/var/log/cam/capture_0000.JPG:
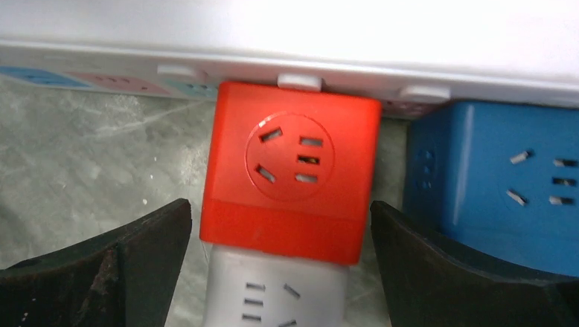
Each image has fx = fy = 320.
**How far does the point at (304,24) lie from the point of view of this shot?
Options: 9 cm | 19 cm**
9 cm

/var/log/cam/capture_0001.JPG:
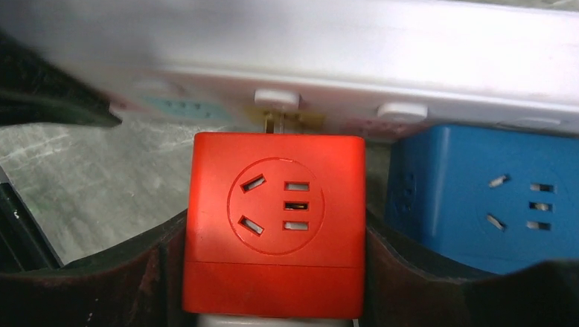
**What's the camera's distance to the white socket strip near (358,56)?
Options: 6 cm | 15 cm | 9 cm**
9 cm

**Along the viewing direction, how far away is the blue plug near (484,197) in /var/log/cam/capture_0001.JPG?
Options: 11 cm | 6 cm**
11 cm

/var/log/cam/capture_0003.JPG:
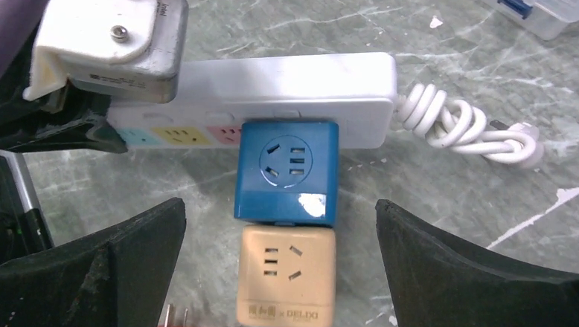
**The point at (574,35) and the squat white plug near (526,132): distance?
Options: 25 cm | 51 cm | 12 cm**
12 cm

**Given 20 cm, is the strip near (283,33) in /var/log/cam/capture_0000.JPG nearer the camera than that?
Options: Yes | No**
Yes

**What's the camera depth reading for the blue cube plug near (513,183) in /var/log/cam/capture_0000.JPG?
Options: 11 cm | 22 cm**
11 cm

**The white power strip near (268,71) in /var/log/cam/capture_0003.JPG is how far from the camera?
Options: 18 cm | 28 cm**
18 cm

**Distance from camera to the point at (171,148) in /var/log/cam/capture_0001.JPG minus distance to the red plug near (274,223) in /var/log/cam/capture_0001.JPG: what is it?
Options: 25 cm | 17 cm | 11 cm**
11 cm

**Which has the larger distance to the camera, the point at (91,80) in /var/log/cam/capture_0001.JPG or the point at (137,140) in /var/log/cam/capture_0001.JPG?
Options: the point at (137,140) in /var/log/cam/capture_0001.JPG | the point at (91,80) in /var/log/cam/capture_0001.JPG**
the point at (137,140) in /var/log/cam/capture_0001.JPG

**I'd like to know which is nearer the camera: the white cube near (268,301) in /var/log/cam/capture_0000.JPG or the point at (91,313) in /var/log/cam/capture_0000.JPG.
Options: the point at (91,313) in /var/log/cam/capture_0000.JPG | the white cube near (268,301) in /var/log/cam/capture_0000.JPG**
the point at (91,313) in /var/log/cam/capture_0000.JPG

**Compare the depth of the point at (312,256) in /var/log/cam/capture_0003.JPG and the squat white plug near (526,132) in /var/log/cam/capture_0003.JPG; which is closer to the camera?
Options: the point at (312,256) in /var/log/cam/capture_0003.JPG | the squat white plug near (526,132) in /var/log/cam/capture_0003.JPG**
the point at (312,256) in /var/log/cam/capture_0003.JPG

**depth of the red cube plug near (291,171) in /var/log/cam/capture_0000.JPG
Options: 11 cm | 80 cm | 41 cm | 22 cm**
11 cm

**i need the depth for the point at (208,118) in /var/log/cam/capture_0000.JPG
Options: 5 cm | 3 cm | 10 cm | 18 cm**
18 cm

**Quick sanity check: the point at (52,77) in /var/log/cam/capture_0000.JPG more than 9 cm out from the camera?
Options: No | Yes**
Yes

